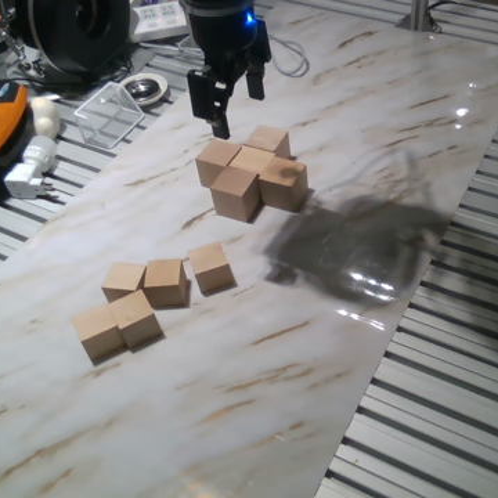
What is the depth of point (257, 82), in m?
0.844
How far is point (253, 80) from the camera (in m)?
0.846
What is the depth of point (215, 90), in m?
0.770
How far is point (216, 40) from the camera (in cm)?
72.0
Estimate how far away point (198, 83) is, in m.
0.733
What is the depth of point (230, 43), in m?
0.724
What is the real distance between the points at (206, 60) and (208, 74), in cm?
2.9
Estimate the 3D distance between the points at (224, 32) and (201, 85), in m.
0.065
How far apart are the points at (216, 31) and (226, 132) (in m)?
0.132
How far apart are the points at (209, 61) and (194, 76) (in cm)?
3.1
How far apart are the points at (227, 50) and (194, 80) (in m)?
0.052
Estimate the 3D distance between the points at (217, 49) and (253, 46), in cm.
10.9
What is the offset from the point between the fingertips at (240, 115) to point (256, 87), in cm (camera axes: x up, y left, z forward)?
4.0, -2.1, 1.2
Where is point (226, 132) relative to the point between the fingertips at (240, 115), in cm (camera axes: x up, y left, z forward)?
-2.9, 1.2, -3.9
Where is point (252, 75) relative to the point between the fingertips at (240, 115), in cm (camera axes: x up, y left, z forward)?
5.3, -1.7, -0.1
